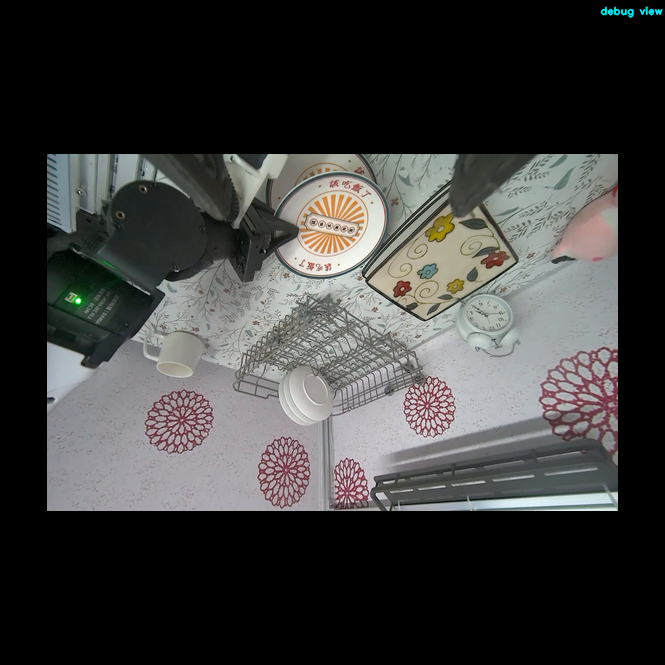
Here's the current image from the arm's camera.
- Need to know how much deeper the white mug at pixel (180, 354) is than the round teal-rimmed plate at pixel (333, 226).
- Roughly 0.228 meters
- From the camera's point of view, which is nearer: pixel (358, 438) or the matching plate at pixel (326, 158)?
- The matching plate at pixel (326, 158)
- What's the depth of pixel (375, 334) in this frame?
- Roughly 0.681 meters
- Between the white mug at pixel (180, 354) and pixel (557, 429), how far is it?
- Roughly 0.879 meters
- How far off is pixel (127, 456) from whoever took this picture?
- Roughly 0.586 meters
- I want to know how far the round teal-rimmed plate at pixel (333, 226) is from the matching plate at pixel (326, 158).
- Roughly 0.085 meters
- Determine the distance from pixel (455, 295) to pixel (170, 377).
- Roughly 0.828 meters
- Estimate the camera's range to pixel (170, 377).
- Roughly 0.721 meters
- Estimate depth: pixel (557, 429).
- Roughly 0.464 meters
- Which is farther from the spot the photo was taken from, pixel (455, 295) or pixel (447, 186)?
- Pixel (455, 295)
